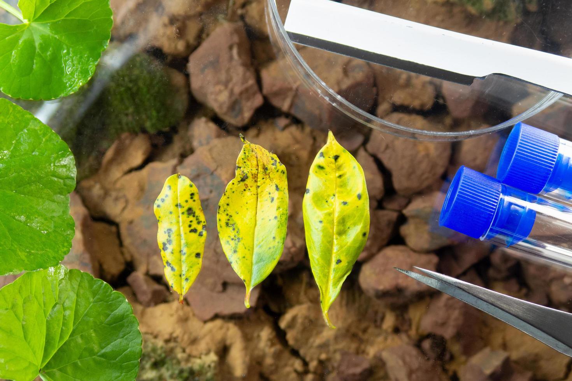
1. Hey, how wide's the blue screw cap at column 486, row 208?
The physical width of the blue screw cap at column 486, row 208 comes out to 19mm.
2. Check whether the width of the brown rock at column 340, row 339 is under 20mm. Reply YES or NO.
NO
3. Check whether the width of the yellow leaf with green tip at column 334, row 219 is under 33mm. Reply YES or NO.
YES
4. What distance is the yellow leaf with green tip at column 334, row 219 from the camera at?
The depth of the yellow leaf with green tip at column 334, row 219 is 196mm.
